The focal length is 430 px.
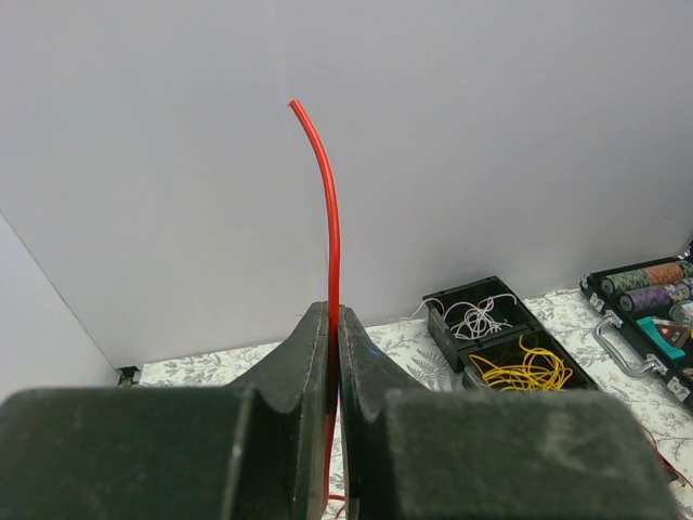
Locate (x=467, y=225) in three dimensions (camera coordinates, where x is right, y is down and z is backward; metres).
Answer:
(0.207, -0.061, -0.679)

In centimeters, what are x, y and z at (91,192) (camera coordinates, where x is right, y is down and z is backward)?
(-31.9, -9.3, -54.5)

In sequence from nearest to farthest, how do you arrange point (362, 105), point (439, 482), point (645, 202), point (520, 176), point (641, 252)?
1. point (439, 482)
2. point (362, 105)
3. point (520, 176)
4. point (645, 202)
5. point (641, 252)

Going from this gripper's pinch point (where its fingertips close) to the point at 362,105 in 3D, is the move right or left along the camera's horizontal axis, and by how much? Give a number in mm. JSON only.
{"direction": "right", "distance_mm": 32}

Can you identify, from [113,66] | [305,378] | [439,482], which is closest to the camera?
[439,482]

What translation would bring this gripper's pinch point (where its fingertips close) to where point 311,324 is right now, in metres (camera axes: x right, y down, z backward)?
(-0.006, -0.001, 0.030)

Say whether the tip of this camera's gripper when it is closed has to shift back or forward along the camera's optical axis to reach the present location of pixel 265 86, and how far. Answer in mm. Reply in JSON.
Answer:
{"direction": "forward", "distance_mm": 351}

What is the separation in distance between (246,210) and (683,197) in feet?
2.398

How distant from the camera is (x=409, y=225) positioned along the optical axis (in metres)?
0.662

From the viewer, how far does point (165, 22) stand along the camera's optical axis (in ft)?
1.466

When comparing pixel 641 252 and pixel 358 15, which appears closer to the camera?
pixel 358 15

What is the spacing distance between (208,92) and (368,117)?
0.648 feet

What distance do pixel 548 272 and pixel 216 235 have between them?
0.590 meters

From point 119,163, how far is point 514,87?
0.515m

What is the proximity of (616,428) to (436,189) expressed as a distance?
2.036ft

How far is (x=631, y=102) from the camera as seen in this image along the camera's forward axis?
587 mm

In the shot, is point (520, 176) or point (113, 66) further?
point (520, 176)

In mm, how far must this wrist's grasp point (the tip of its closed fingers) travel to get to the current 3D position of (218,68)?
430

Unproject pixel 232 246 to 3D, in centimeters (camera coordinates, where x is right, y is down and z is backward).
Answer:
(-15.8, -2.6, -63.5)

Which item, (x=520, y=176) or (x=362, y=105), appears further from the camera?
(x=520, y=176)

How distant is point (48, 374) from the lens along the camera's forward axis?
575 millimetres

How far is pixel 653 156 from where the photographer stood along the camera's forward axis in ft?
2.140

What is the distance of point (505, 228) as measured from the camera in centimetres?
69.4

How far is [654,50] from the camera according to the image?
546 mm

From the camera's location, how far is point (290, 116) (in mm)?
528

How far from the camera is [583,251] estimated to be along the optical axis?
0.760m

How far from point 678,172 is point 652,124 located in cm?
12.7
